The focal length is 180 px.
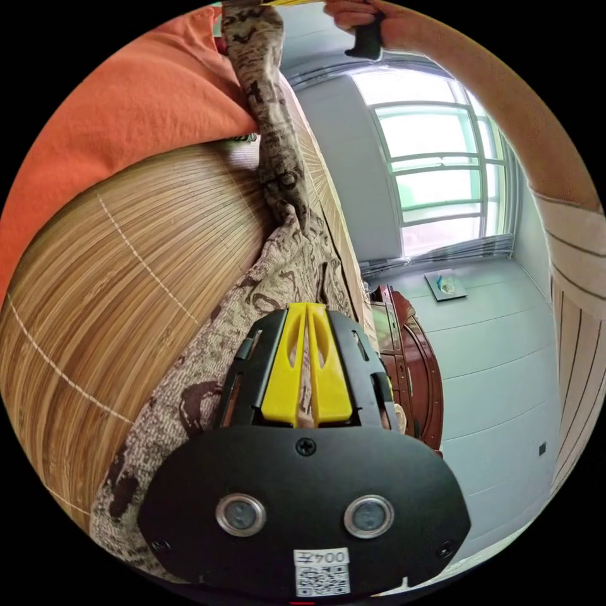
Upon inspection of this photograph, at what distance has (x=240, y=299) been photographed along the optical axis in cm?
22.1

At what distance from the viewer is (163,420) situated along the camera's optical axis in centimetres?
9.0

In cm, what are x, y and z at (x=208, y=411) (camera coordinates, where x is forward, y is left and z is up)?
(12.4, 8.4, -8.8)

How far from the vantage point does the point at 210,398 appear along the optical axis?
5.21 inches

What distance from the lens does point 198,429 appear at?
10.9 cm

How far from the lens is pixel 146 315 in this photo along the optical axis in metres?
0.112

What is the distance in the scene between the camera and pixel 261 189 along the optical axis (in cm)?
32.7

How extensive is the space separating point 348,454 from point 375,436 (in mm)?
11

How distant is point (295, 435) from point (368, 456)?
2.4 centimetres

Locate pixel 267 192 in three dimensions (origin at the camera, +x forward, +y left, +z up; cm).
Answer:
(31.6, 8.2, 24.0)

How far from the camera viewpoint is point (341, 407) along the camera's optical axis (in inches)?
2.51

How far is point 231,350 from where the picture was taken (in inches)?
7.10

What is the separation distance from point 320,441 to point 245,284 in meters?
0.220

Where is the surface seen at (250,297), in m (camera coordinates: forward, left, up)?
(0.237, 0.078, 0.016)

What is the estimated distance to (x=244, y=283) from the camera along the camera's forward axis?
0.234 metres
